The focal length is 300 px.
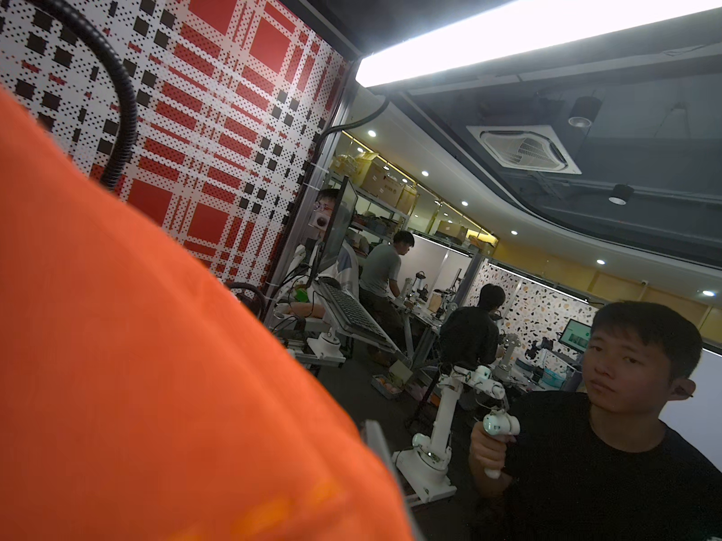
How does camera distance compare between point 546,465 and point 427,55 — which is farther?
point 546,465

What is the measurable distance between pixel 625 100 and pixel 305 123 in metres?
2.925

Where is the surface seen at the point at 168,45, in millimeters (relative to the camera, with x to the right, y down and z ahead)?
(-347, -378, 529)

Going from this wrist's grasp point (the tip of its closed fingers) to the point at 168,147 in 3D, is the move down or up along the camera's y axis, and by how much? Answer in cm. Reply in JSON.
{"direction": "up", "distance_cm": 27.4}

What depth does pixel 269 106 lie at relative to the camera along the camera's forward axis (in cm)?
65.3

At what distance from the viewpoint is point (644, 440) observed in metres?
0.701

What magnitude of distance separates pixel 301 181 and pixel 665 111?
3096 mm

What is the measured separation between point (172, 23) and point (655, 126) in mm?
3456

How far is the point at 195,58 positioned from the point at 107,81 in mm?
152

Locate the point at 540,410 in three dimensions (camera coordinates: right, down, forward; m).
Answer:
(0.498, 0.364, 0.868)

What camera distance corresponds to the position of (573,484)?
2.433ft

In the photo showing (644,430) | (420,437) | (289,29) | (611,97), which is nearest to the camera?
(289,29)

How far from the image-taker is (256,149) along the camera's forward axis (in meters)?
0.666

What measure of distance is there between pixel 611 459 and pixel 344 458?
3.076ft

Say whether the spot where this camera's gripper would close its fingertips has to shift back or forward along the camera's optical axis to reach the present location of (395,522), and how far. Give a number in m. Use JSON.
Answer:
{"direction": "back", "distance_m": 0.037}

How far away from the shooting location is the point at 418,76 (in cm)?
53.3

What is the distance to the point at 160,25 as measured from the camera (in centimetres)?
51.5

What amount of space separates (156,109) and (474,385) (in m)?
0.858

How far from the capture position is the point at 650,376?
2.157 feet

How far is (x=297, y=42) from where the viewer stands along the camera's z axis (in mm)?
641

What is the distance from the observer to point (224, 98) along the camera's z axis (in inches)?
23.69

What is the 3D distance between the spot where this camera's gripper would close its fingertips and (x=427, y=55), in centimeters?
55.5

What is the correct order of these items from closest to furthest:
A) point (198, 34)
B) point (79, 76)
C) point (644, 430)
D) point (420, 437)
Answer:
point (79, 76)
point (198, 34)
point (644, 430)
point (420, 437)

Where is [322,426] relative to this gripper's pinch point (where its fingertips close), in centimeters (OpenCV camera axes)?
(-0.7, -1.0, -1.4)

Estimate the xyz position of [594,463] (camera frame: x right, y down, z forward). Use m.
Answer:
(0.543, 0.423, 0.733)

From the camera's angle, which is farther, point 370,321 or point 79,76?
point 370,321

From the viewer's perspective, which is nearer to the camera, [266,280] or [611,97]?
[266,280]
